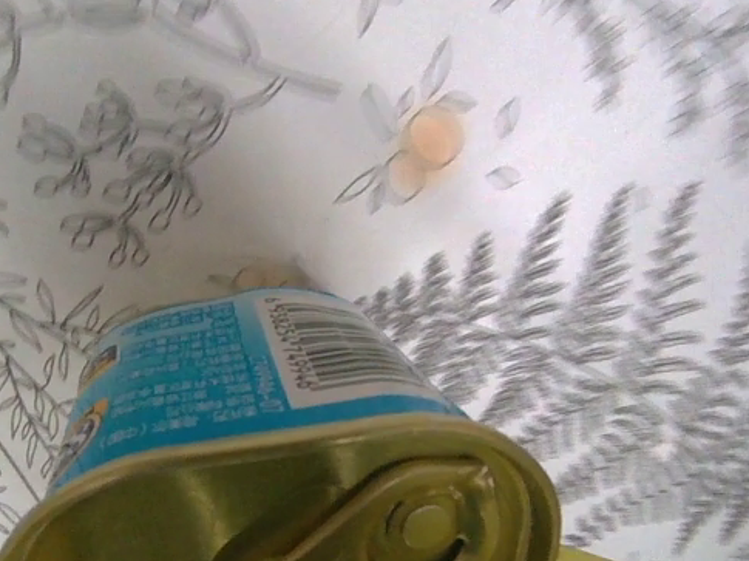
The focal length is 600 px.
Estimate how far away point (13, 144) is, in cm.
10.3
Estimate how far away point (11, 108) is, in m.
0.10
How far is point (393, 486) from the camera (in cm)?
6.2
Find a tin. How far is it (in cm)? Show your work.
Position in the image: (300, 532)
Endpoints: (48, 496), (555, 496)
Size in pixels = 555 - 48 = 507 px
Actual size: about 5.2 cm
Depth = focal length * actual size / size in pixels = 600 * 5.2 / 507 = 6.2 cm
